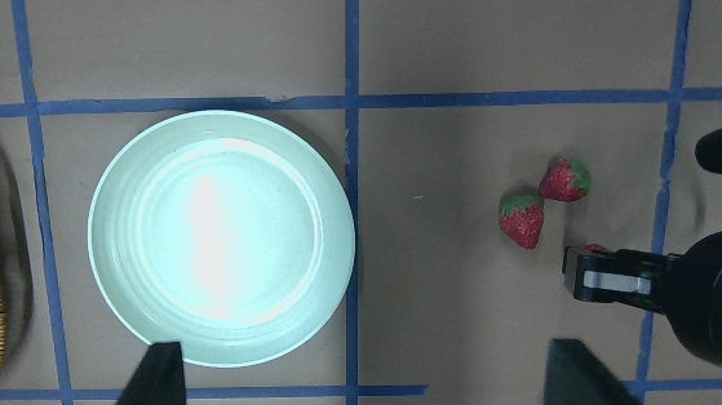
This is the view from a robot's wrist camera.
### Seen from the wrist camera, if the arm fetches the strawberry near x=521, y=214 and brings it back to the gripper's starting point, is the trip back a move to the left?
yes

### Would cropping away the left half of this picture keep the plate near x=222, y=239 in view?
no

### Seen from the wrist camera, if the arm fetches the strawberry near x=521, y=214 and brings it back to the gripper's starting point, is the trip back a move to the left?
yes

